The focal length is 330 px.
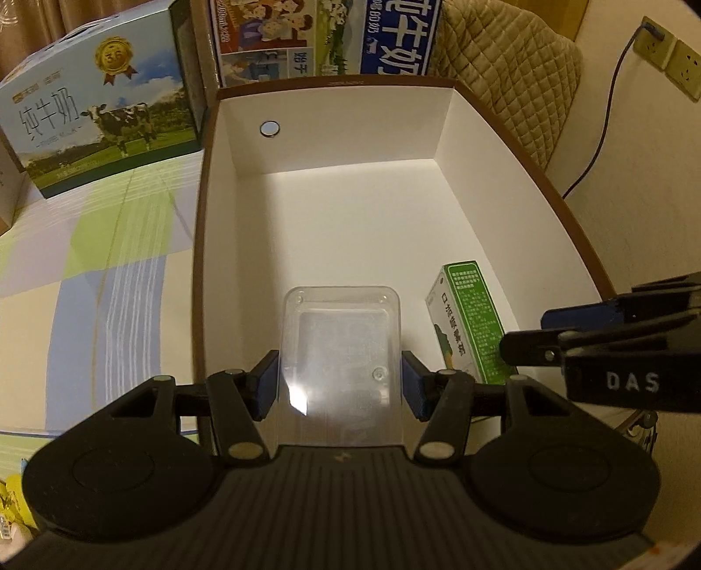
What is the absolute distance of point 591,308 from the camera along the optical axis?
0.149 m

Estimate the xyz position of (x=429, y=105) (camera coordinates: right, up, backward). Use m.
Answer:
(0.093, 0.187, -0.309)

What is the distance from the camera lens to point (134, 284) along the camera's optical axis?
27.5 centimetres

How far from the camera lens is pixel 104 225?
0.308m

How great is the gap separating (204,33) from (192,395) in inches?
18.57

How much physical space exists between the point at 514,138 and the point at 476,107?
6.0cm

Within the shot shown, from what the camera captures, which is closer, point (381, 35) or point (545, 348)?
point (545, 348)

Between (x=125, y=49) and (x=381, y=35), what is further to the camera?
(x=381, y=35)

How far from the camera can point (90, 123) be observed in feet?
0.903

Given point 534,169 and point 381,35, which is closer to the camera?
point 534,169

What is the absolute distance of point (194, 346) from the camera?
13.7 cm

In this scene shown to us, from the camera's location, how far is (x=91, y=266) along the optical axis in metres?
0.280

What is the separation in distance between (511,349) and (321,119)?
0.271 metres

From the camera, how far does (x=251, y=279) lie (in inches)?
11.09

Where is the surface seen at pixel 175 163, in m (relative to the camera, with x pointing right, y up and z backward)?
(-0.215, 0.148, -0.364)

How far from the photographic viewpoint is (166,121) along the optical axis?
321 millimetres

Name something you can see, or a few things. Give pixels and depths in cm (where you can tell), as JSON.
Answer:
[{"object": "white box", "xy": [332, 131], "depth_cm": 32.0}, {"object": "carton", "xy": [471, 319], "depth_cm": 21.2}, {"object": "chequered tablecloth", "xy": [109, 272], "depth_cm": 27.9}, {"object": "clear plastic container", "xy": [342, 346]}]

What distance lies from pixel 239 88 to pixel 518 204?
0.269m
